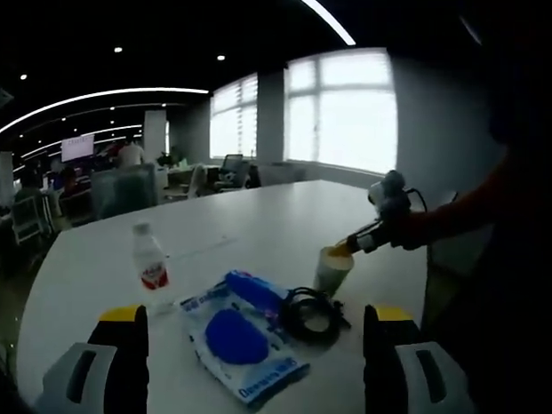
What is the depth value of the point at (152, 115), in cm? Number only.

406.9

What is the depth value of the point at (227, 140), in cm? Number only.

389.4

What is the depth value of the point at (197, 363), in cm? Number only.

18.3

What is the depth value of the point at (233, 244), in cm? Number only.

51.6

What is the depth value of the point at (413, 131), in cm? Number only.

151.3

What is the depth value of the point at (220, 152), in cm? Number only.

415.4

